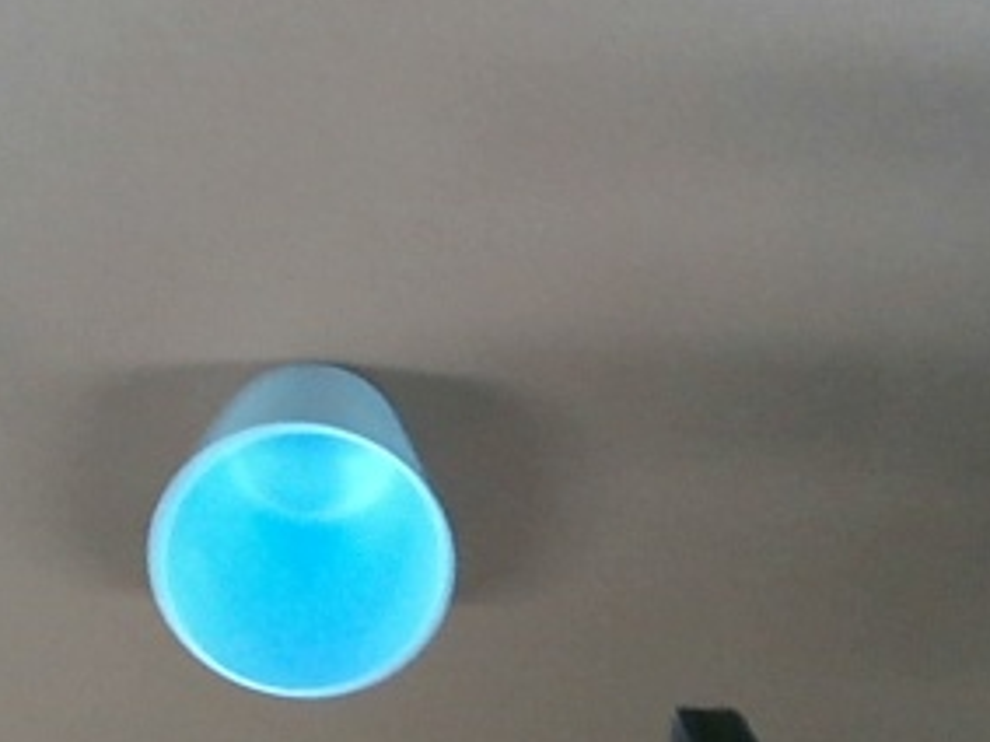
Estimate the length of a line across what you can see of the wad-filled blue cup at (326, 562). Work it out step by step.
Physical size ≈ 7.9 cm
Edges: (203, 439), (416, 652)
Size in the image = sqrt((416 - 203)^2 + (652 - 439)^2) = 301 px
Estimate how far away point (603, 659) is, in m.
0.450
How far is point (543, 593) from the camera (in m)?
0.445
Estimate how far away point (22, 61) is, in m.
0.404
